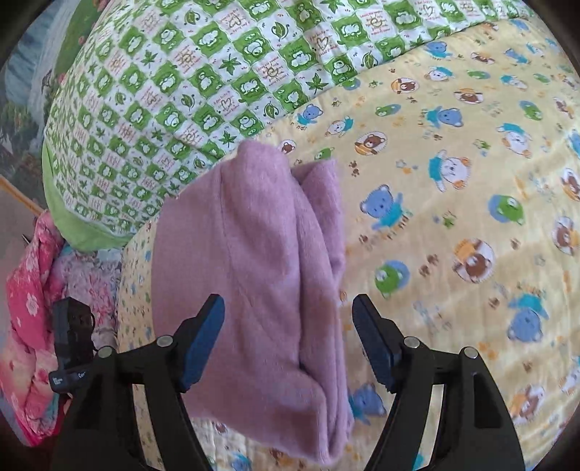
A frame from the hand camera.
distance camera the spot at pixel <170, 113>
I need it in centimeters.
27
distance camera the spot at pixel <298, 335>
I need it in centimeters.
14
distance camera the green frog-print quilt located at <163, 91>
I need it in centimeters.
23
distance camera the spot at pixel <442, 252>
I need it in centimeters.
13
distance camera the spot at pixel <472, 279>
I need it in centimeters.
11
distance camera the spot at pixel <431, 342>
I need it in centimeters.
12
